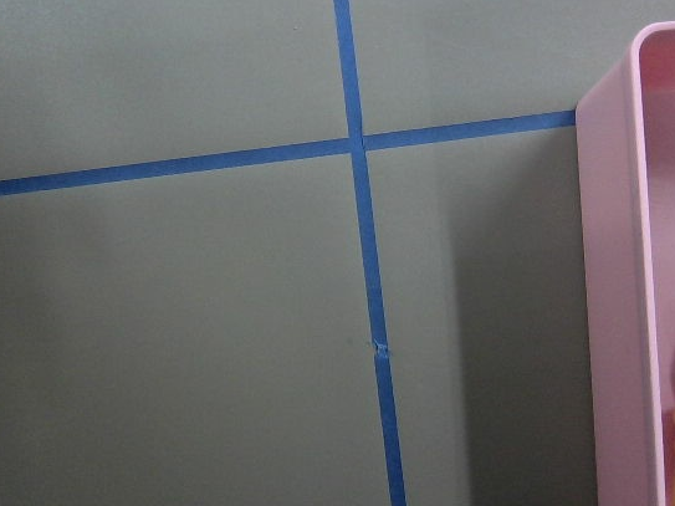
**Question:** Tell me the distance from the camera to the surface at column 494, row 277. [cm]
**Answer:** about 37.1 centimeters

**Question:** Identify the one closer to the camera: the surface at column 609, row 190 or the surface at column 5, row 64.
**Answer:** the surface at column 609, row 190

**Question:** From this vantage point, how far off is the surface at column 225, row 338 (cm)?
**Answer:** about 38.3 centimeters

